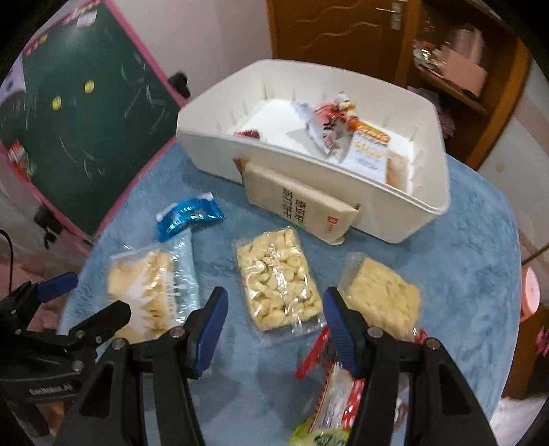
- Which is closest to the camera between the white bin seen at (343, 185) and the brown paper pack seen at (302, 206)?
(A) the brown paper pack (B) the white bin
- B
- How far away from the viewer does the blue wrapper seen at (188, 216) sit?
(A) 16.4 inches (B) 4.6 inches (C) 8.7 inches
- C
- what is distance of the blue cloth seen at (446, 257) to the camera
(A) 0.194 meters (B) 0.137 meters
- A
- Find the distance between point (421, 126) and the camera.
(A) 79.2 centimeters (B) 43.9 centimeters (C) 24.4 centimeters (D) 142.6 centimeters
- C
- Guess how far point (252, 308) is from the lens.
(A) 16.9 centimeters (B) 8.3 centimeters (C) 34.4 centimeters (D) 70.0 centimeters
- A
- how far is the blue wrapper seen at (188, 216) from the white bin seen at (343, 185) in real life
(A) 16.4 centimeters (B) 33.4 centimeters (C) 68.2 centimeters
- A
